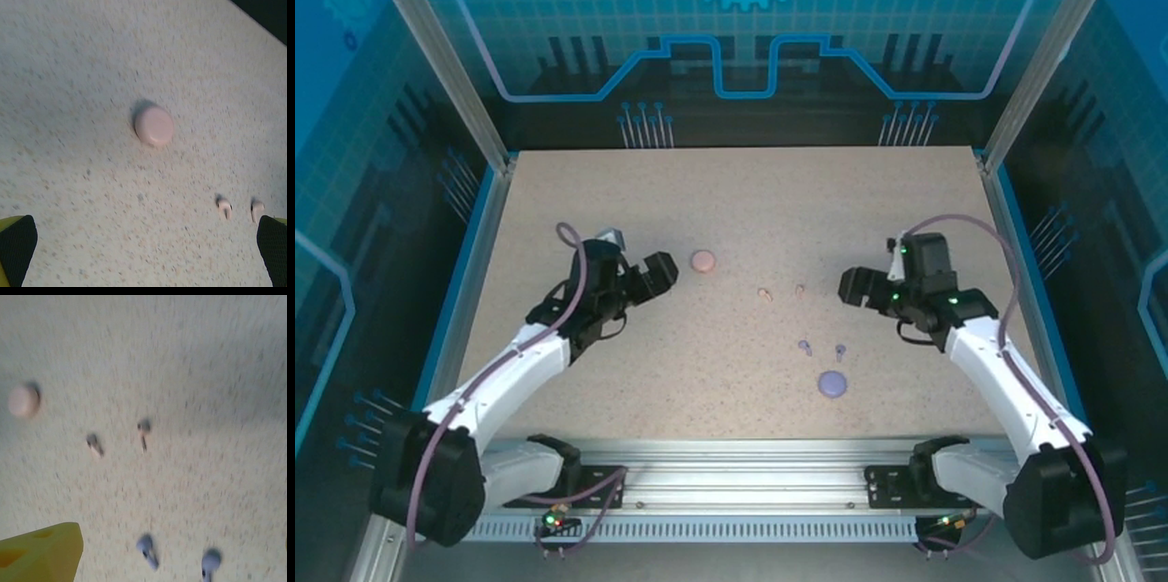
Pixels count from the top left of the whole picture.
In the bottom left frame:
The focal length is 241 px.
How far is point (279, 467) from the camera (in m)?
0.21
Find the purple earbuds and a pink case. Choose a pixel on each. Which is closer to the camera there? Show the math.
Purple earbuds: pixel (146, 550), depth ≈ 24.0 cm
Pink case: pixel (24, 401), depth ≈ 33.3 cm
Compare the depths: 24.0 < 33.3
Closer to the camera: purple earbuds
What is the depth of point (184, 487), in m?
0.24
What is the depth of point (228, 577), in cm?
21.6
